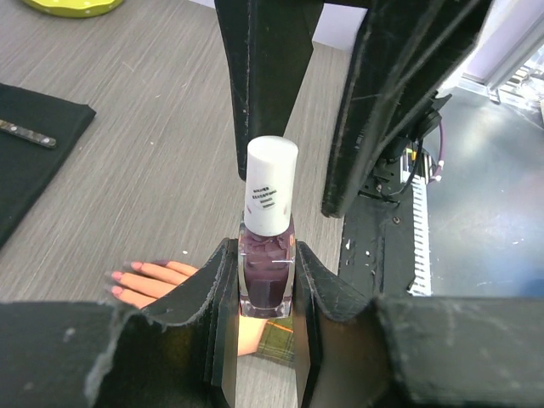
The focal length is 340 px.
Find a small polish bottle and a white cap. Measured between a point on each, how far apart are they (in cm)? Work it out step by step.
Small polish bottle: pixel (267, 248), depth ~ 11.5 cm
White cap: pixel (273, 155), depth ~ 9.7 cm
Offset in the image plane ~ 3.0 cm
Depth offset = 11.5 - 9.7 = 1.8 cm
Straight-line distance = sqrt(offset in the image plane**2 + depth offset**2) = sqrt(3.0**2 + 1.8**2) = 3.5 cm
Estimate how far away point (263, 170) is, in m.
0.098
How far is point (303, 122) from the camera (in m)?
0.552
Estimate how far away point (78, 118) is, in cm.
44.7
